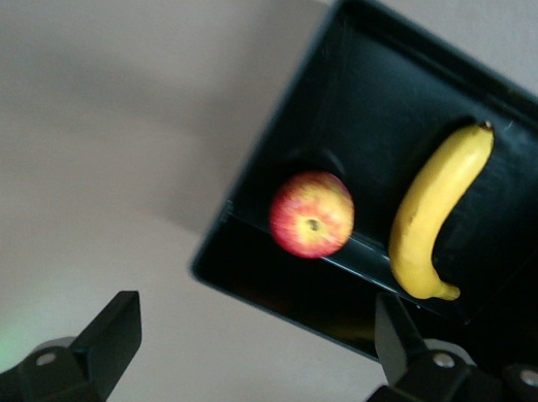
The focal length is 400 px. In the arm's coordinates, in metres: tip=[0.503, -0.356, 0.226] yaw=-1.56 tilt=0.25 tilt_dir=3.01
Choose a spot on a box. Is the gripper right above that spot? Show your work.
Box: pixel (364, 97)
Spot straight below the gripper: (280, 148)
Offset right in the image: about 0.076 m
Offset up in the image: about 0.048 m
Image right, in the arm's axes = (cos(yaw), sin(yaw)) = (cos(-1.56), sin(-1.56)) = (0.011, -1.000)
Image up, in the arm's axes = (-sin(yaw), cos(yaw)) = (1.000, 0.011)
Move = offset right * image right + offset up * image up = 0.076 * (0.011, -1.000) + 0.048 * (1.000, 0.011) = (0.049, -0.075) m
Goal = tip + move = (0.503, -0.356) + (0.049, -0.075) = (0.552, -0.431) m
Distance to move = sqrt(0.049^2 + (-0.075)^2) = 0.090 m
Lined up (within 0.02 m)? 0.090 >= 0.02, so no
